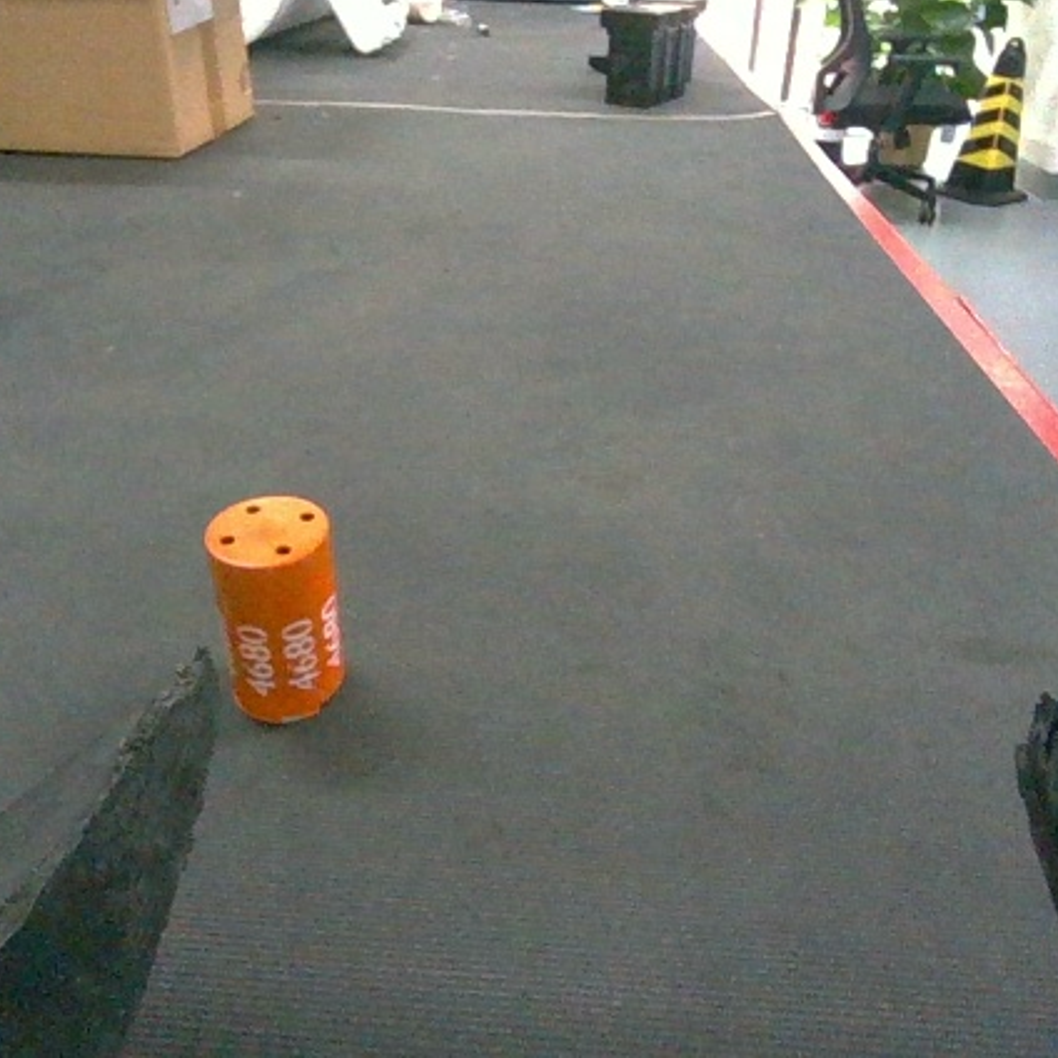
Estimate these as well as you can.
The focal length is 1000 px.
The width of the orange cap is 4 cm.
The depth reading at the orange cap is 36 cm.
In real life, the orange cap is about 9 cm long.
